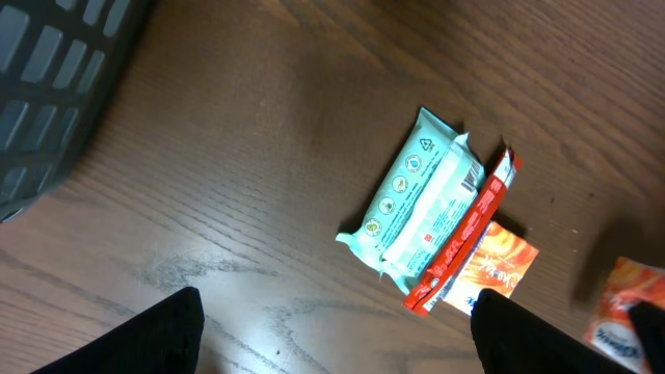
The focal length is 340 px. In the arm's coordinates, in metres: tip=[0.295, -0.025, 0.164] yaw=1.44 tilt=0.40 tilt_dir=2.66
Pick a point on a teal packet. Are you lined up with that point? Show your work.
Teal packet: at (426, 195)
Going straight down, the gripper lands at: (301, 211)
Error right in the image ≈ 0.092 m
Error up in the image ≈ 0.015 m
Image right, in the arm's axes = (cos(yaw), sin(yaw)) = (cos(1.44), sin(1.44)) = (0.130, 0.991)
Image up, in the arm's axes = (-sin(yaw), cos(yaw)) = (-0.991, 0.130)
Move = error right · image right + error up · image up = 0.092 · (0.130, 0.991) + 0.015 · (-0.991, 0.130) = (-0.003, 0.093) m
Goal = tip + move = (0.295, -0.025) + (-0.003, 0.093) = (0.292, 0.068) m
Length of the move = √((-0.003)² + 0.093²) = 0.093 m
Lined up (within 0.02 m)? 0.093 ≥ 0.02, so no
